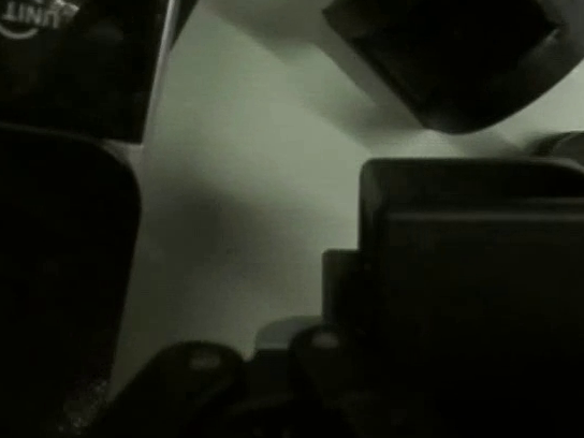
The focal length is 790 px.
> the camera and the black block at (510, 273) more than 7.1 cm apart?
yes
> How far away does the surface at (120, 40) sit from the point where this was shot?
roughly 16.1 cm
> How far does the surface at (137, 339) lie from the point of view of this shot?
roughly 21.5 cm
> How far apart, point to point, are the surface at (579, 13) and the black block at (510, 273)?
roughly 7.6 cm
